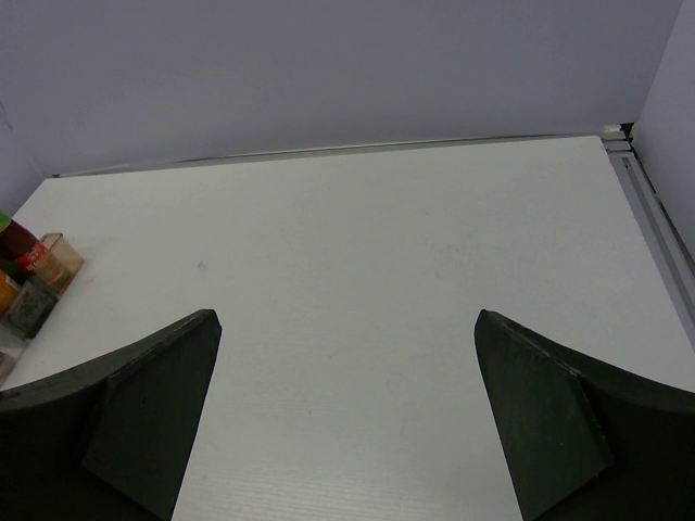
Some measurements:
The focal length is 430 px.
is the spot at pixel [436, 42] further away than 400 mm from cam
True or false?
True.

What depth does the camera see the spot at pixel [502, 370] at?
120 mm.

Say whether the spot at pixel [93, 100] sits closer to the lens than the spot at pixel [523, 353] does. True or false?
False.

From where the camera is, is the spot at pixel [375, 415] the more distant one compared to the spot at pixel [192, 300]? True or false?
False.

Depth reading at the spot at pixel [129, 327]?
599 mm.

